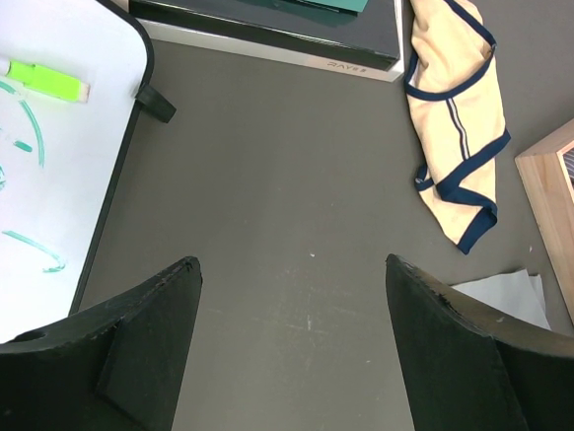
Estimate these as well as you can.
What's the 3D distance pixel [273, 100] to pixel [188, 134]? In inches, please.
~3.1 inches
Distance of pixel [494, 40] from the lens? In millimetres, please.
Maybe 383 millimetres.
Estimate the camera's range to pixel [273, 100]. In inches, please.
It's about 12.9 inches away.
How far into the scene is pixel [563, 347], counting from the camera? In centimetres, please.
6.3 centimetres or so.
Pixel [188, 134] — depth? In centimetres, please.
Close to 30.3 centimetres.
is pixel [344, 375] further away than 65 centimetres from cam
no
